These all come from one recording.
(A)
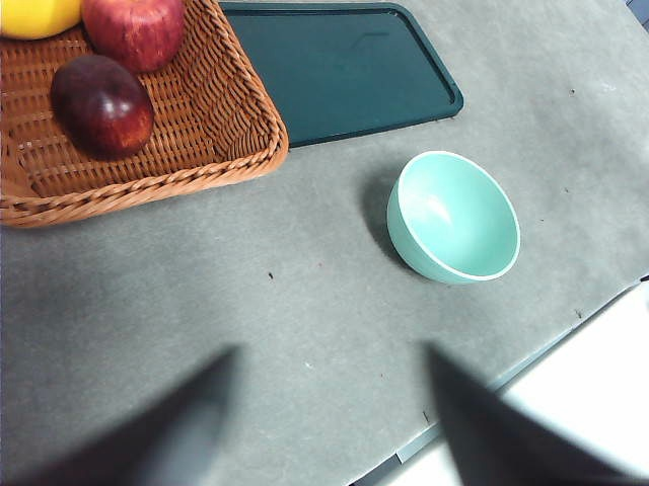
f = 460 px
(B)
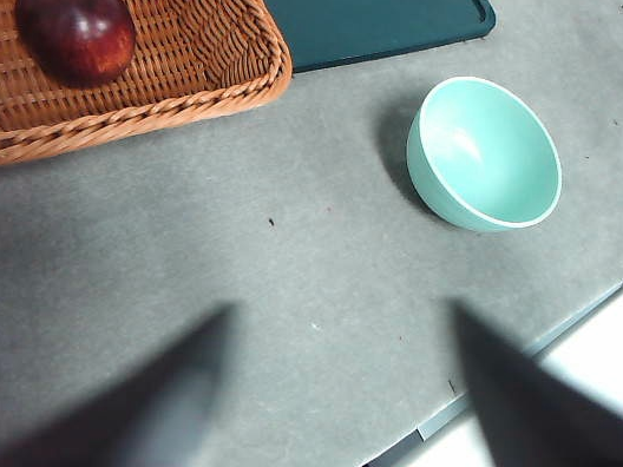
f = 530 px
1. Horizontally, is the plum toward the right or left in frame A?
left
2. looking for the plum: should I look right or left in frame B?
left
